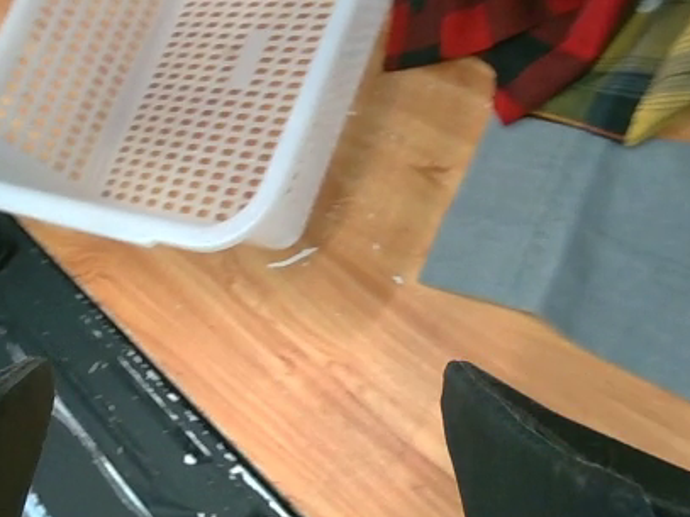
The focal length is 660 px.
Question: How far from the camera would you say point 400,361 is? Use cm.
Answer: Somewhere near 37.2 cm.

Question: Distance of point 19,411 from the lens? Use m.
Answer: Approximately 0.125 m.

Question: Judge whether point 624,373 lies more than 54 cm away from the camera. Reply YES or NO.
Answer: NO.

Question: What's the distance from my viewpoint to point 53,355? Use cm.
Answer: 45.7 cm, roughly.

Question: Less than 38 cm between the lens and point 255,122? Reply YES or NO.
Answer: NO.

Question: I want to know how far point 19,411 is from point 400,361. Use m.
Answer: 0.266 m

